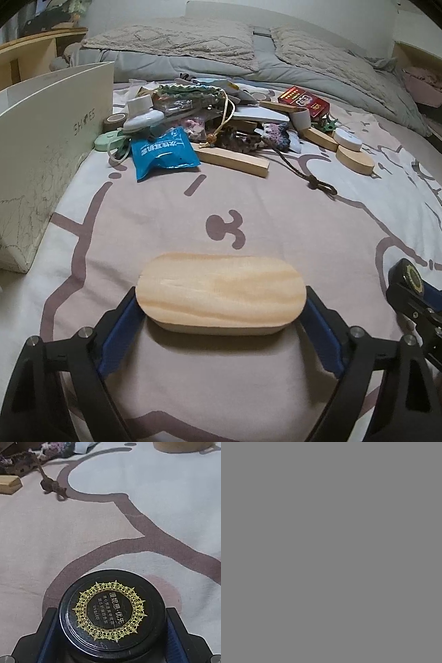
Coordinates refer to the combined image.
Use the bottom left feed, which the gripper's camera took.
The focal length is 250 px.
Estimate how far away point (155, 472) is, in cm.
20.5
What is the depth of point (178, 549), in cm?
13.8
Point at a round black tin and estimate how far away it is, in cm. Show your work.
Pixel: (112, 617)
Opposite edges: (60, 622), (165, 614)
Size in pixels = √((165 − 60)² + (622 − 614)²) = 105 px
Physical size ≈ 4.6 cm
Distance from the camera = focal length × physical size ÷ size in pixels = 250 × 4.6 ÷ 105 = 11.0 cm
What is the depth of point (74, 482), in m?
0.217
